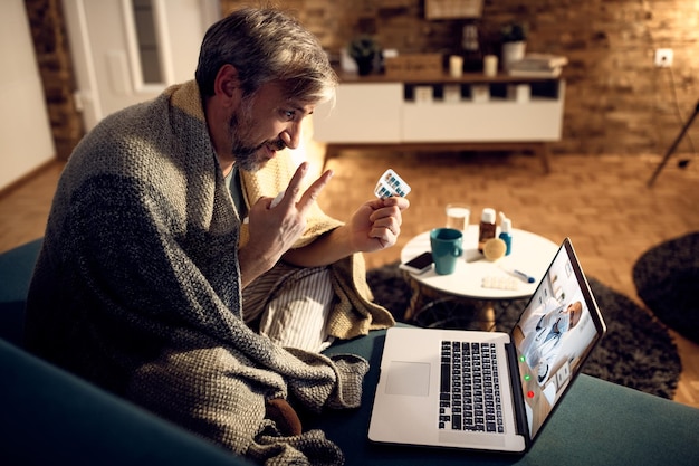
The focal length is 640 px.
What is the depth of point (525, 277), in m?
1.85
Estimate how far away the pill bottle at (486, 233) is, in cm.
199.3
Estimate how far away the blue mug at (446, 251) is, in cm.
186.0
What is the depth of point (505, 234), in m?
2.00
